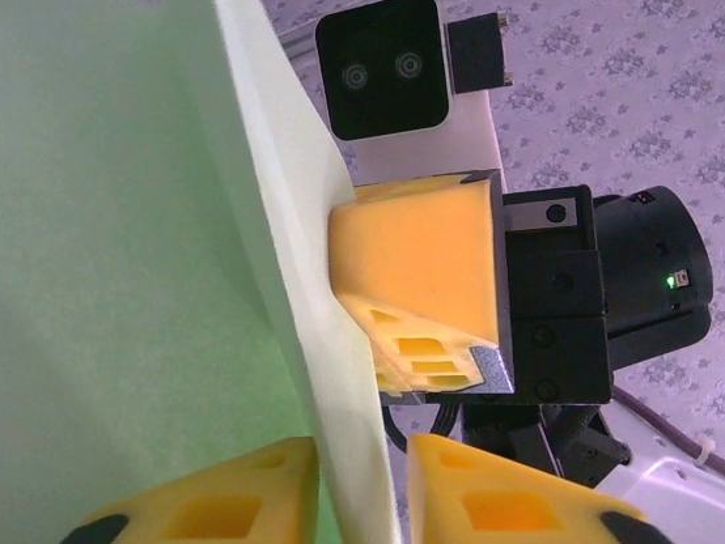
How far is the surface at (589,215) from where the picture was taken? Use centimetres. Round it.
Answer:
In camera coordinates, the surface at (589,215) has a depth of 16 centimetres.
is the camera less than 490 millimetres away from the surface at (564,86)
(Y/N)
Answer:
N.
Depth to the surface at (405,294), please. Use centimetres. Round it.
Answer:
The surface at (405,294) sits 9 centimetres from the camera.
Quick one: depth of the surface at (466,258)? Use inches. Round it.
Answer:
Looking through the camera, the surface at (466,258) is about 4 inches away.
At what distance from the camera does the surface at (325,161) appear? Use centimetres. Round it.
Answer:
The z-distance from the camera to the surface at (325,161) is 9 centimetres.
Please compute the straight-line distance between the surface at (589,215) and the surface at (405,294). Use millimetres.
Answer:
The distance from the surface at (589,215) to the surface at (405,294) is 94 millimetres.
